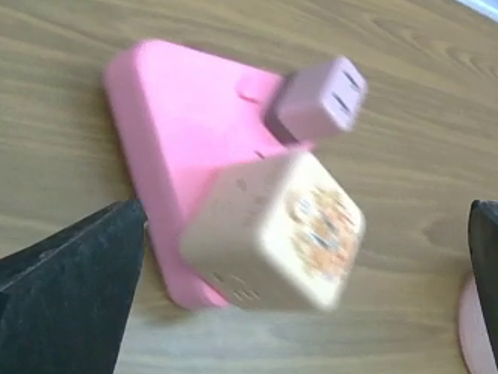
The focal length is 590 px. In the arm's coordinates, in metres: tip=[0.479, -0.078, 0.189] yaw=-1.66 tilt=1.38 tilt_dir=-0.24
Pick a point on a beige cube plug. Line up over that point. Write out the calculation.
Beige cube plug: at (280, 230)
Where the gripper would land: (78, 309)
Error right in the image ≈ 0.048 m
Error up in the image ≈ 0.024 m
Image right, in the arm's axes = (cos(yaw), sin(yaw)) = (cos(-1.66), sin(-1.66)) = (-0.089, -0.996)
Image up, in the arm's axes = (-sin(yaw), cos(yaw)) = (0.996, -0.089)
Move = error right * image right + error up * image up = 0.048 * (-0.089, -0.996) + 0.024 * (0.996, -0.089) = (0.020, -0.050) m
Goal = tip + move = (0.479, -0.078) + (0.020, -0.050) = (0.499, -0.128) m
Distance to move = sqrt(0.020^2 + (-0.050)^2) = 0.054 m
Lined up before the move (within 0.02 m)? 0.054 >= 0.02, so no
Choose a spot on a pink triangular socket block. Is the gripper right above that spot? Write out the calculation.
Pink triangular socket block: at (180, 155)
Where the gripper would land: (78, 309)
Error right in the image ≈ 0.022 m
Error up in the image ≈ 0.068 m
Image right, in the arm's axes = (cos(yaw), sin(yaw)) = (cos(-1.66), sin(-1.66)) = (-0.089, -0.996)
Image up, in the arm's axes = (-sin(yaw), cos(yaw)) = (0.996, -0.089)
Move = error right * image right + error up * image up = 0.022 * (-0.089, -0.996) + 0.068 * (0.996, -0.089) = (0.066, -0.028) m
Goal = tip + move = (0.479, -0.078) + (0.066, -0.028) = (0.545, -0.106) m
Distance to move = sqrt(0.066^2 + (-0.028)^2) = 0.072 m
Lined up (within 0.02 m)? 0.072 >= 0.02, so no
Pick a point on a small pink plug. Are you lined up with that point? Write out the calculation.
Small pink plug: at (323, 97)
Where the gripper would land: (78, 309)
Error right in the image ≈ 0.079 m
Error up in the image ≈ 0.103 m
Image right, in the arm's axes = (cos(yaw), sin(yaw)) = (cos(-1.66), sin(-1.66)) = (-0.089, -0.996)
Image up, in the arm's axes = (-sin(yaw), cos(yaw)) = (0.996, -0.089)
Move = error right * image right + error up * image up = 0.079 * (-0.089, -0.996) + 0.103 * (0.996, -0.089) = (0.096, -0.088) m
Goal = tip + move = (0.479, -0.078) + (0.096, -0.088) = (0.575, -0.166) m
Distance to move = sqrt(0.096^2 + (-0.088)^2) = 0.130 m
Lined up (within 0.02 m)? 0.130 >= 0.02, so no
